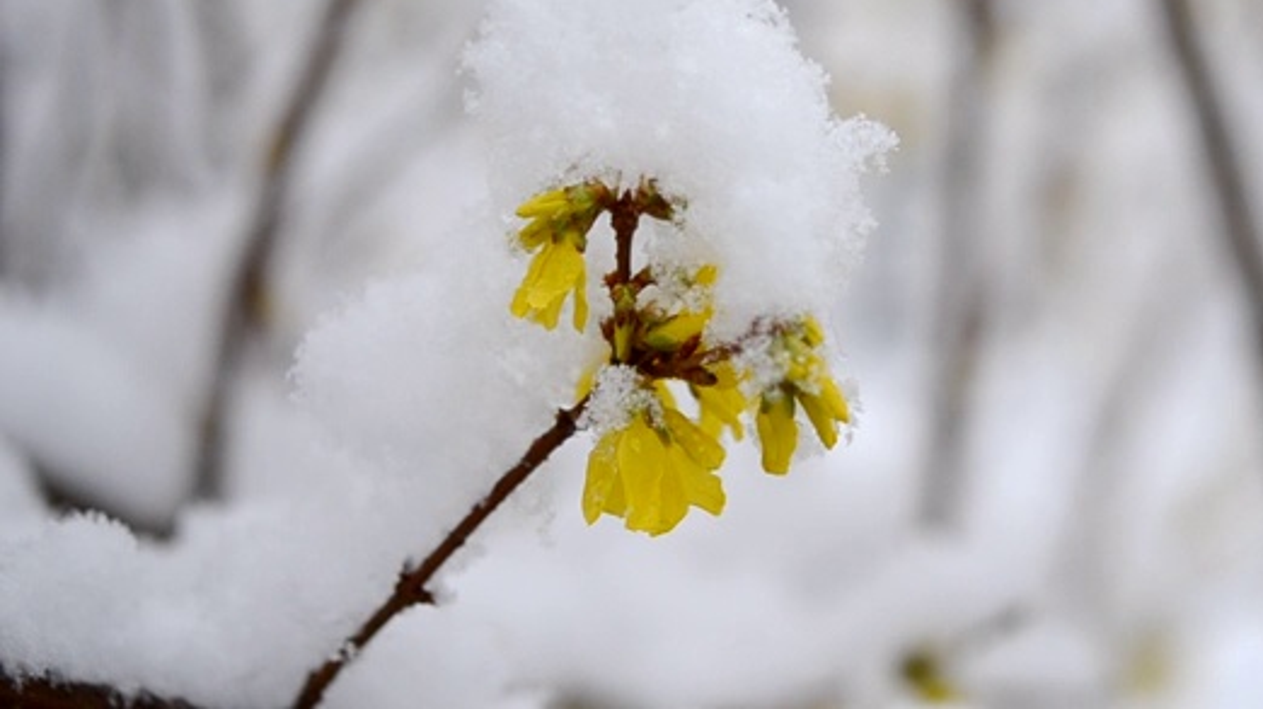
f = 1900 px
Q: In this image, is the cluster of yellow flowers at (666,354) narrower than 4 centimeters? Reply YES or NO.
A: NO.
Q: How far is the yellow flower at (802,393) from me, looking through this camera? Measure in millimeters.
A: 280 millimeters.
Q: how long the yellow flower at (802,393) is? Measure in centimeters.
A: 2.3 centimeters.
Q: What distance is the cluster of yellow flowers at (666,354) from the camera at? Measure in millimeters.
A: 283 millimeters.
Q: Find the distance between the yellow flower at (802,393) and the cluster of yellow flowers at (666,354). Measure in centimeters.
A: 2.1 centimeters.
